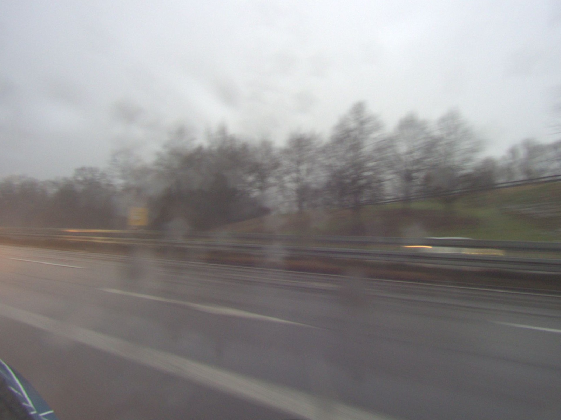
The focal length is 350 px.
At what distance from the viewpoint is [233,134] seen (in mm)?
2933

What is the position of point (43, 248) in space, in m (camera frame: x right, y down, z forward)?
(-14.88, 2.35, 22.71)

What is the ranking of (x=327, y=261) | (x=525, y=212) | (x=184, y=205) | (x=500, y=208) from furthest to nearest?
(x=184, y=205) > (x=500, y=208) > (x=525, y=212) > (x=327, y=261)

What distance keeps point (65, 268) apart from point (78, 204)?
70471 millimetres

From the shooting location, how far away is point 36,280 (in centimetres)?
927

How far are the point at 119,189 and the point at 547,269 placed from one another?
47.1 metres

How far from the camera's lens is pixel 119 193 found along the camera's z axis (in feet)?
152

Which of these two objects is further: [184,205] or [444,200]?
[184,205]

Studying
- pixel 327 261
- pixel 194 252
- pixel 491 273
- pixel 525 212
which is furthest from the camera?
pixel 525 212

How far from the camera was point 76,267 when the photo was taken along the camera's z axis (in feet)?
41.4

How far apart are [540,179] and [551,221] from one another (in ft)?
41.5

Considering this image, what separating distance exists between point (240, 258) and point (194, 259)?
2190 millimetres

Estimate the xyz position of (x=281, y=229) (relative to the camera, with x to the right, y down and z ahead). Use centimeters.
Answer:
(15, 249, 4543)

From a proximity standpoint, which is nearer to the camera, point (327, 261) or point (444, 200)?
point (327, 261)

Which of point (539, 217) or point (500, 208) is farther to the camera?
point (500, 208)

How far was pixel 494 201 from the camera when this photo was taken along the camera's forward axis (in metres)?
43.2

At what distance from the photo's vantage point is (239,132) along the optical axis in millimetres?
2289

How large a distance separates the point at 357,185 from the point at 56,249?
2706cm

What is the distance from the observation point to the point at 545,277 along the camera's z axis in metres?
9.07

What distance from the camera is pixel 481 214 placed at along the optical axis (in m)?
40.2

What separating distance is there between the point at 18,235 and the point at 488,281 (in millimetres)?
31295

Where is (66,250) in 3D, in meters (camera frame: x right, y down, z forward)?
(-12.45, 2.28, 20.99)

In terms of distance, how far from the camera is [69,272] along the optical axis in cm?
1116
